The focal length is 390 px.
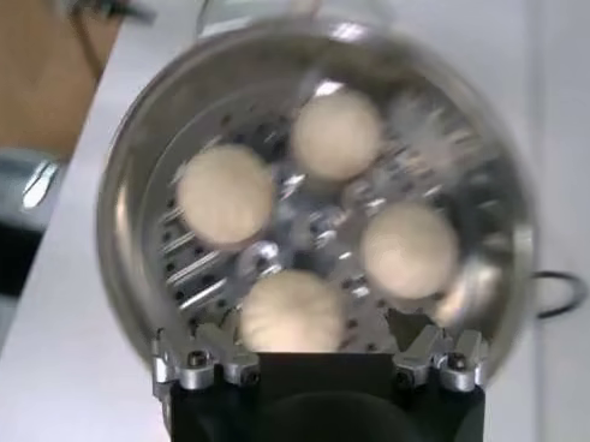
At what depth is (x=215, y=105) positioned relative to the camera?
0.331 m

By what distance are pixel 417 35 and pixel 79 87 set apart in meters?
1.186

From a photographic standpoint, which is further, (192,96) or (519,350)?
(519,350)

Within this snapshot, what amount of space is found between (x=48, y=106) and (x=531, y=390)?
150.5cm

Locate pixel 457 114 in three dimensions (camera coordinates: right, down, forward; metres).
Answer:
(0.131, -0.086, 0.317)

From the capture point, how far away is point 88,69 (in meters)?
1.352

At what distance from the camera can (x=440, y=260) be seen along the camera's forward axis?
29.8 cm

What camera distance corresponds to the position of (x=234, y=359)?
148mm

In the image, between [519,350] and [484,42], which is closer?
[519,350]

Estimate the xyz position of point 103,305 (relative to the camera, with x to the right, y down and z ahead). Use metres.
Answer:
(-0.212, 0.094, 0.434)

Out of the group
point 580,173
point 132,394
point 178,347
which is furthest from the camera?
point 580,173

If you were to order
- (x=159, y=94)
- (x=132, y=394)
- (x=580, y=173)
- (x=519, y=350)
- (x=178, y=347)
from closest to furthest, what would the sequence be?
(x=178, y=347), (x=159, y=94), (x=132, y=394), (x=519, y=350), (x=580, y=173)

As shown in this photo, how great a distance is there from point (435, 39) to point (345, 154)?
394 mm

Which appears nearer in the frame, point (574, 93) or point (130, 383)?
point (130, 383)

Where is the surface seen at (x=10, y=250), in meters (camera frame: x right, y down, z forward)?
(-0.606, 0.063, 0.829)

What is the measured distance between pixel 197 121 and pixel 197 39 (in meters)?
0.292

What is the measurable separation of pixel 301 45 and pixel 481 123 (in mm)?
157

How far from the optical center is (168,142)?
12.55 inches

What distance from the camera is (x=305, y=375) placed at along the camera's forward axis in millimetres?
150

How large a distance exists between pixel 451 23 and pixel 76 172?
585 mm

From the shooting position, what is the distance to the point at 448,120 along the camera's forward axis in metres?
0.323

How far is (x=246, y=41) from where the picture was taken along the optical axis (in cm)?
29.8

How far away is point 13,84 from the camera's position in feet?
4.322
